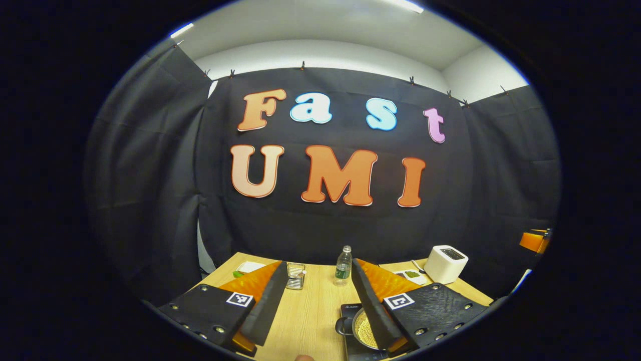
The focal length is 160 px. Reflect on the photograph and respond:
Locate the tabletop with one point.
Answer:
(313, 316)

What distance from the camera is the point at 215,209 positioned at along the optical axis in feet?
2.639

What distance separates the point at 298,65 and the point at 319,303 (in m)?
1.396

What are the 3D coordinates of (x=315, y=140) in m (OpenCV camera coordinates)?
(-0.022, -0.239, 0.761)

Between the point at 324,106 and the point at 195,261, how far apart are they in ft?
4.104

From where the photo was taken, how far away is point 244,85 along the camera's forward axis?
28.84 inches

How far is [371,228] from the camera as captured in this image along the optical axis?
0.785m

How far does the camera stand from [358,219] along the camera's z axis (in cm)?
78.6

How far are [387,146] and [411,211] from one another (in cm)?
42.7

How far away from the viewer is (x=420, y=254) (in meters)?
0.793

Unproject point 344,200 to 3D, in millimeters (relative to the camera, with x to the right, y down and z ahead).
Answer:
(121, 95, 782)

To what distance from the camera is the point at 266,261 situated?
677 millimetres

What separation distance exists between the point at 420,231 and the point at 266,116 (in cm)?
114.4

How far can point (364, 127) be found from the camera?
74.4 centimetres

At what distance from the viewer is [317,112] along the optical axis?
2.436ft
